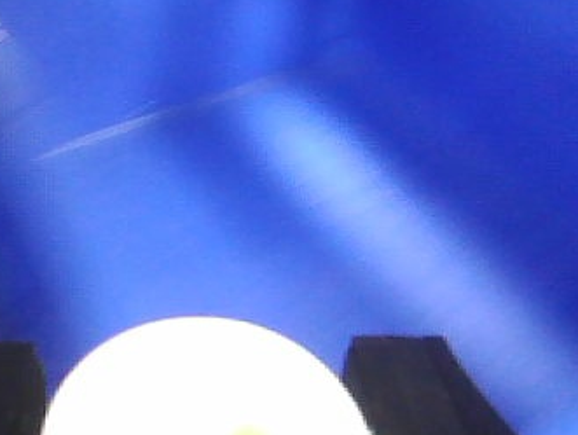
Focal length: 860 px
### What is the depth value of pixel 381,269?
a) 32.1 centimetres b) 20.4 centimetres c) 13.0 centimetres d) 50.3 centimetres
d) 50.3 centimetres

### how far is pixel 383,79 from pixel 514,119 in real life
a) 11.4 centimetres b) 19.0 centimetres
a) 11.4 centimetres

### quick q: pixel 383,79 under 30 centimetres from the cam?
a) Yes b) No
b) No

